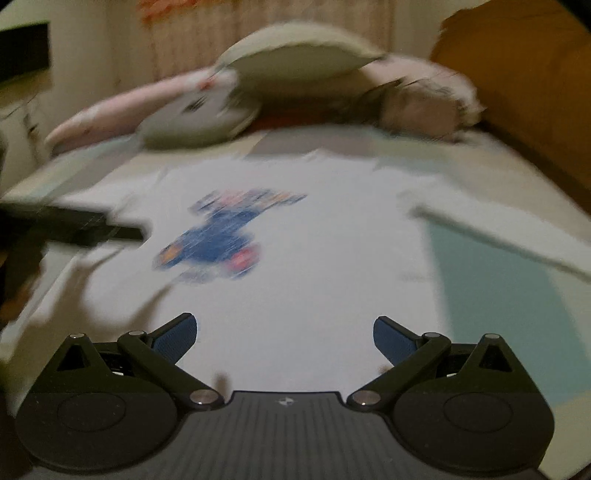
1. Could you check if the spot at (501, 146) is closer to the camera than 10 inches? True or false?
false
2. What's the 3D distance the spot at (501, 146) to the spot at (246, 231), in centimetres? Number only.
80.9
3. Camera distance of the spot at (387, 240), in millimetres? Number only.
266
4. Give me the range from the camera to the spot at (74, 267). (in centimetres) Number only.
27.3
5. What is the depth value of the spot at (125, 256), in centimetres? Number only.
28.1
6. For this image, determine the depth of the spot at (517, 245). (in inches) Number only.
9.4
